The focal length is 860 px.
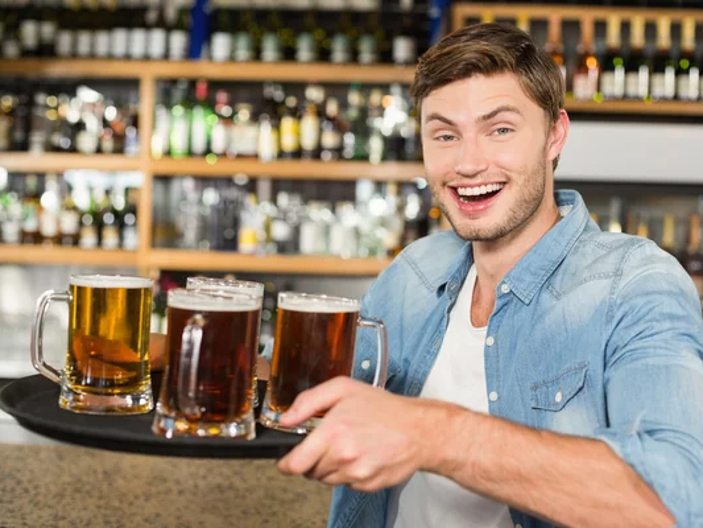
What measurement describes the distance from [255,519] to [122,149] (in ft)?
8.13

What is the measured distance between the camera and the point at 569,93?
3323 mm

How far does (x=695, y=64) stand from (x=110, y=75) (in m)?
2.29

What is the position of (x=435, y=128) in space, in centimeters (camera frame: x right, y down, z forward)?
(13, -21, 131)

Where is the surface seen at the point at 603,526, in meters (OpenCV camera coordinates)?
(0.24, 0.25, 0.80)

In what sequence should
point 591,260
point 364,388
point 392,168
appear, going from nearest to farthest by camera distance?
point 364,388 → point 591,260 → point 392,168

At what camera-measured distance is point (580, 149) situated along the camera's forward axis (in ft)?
10.4

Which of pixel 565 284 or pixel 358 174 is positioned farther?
pixel 358 174

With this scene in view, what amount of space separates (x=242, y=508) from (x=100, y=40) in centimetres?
251

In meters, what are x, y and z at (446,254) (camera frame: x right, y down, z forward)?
(0.17, -0.02, 1.51)

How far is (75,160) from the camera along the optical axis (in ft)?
10.9

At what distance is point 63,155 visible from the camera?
11.0 feet

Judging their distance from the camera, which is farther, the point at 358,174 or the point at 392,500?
the point at 358,174

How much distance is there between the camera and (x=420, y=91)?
134cm

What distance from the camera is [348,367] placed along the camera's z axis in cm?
92

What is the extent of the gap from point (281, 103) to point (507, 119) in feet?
7.90

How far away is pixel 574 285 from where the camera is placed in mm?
1163

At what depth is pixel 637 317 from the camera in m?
1.01

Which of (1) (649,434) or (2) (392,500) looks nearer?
(1) (649,434)

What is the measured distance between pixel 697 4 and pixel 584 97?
673 millimetres

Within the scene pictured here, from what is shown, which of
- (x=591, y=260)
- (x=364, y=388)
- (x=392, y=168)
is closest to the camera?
(x=364, y=388)

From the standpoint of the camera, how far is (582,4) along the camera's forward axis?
3.36 meters

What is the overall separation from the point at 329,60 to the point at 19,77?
1.30 metres
